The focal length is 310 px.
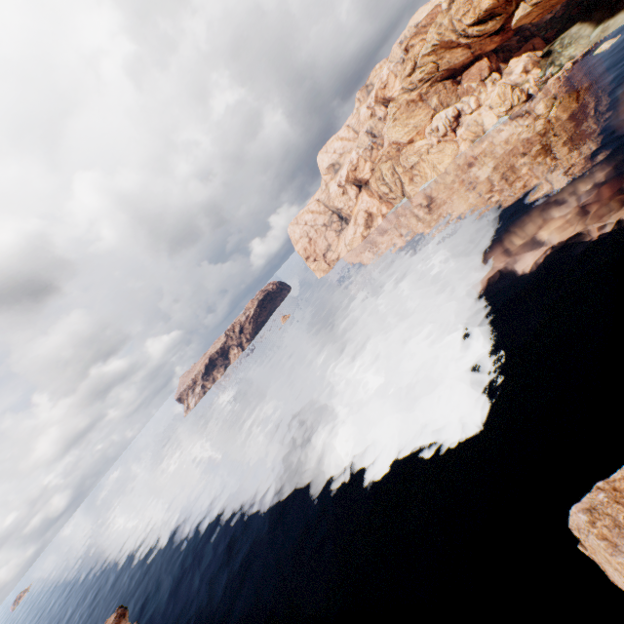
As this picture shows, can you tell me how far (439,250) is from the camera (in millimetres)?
65500

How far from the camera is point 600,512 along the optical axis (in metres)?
18.5

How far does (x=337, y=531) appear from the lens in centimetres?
3516

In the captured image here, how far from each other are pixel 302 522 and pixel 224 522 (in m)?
25.0

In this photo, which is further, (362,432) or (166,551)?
(166,551)

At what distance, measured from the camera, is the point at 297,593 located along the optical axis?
111 ft

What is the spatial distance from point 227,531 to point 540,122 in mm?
103374

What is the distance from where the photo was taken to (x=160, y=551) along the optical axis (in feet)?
237

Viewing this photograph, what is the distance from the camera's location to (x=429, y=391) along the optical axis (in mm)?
39031

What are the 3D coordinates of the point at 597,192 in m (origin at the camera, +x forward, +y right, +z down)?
(39.97, 36.53, -15.30)

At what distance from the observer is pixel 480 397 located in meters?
32.6

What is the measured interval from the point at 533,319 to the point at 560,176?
30378 millimetres

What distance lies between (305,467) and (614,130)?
226ft

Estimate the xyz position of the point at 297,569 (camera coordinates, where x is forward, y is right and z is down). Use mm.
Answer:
(35969, -1630, 29730)

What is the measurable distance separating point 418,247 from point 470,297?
33.3 metres

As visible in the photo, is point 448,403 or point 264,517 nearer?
point 448,403

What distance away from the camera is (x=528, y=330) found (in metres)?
33.6

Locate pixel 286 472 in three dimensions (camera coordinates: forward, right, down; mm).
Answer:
(52594, -4355, 27036)

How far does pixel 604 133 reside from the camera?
4750 cm

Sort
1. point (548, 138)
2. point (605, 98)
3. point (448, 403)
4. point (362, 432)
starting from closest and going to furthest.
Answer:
1. point (448, 403)
2. point (362, 432)
3. point (605, 98)
4. point (548, 138)

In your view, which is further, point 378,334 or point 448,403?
point 378,334

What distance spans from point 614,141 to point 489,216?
18111mm

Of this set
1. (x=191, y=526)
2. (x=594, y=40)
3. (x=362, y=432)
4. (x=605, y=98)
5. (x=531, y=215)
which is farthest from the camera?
(x=594, y=40)
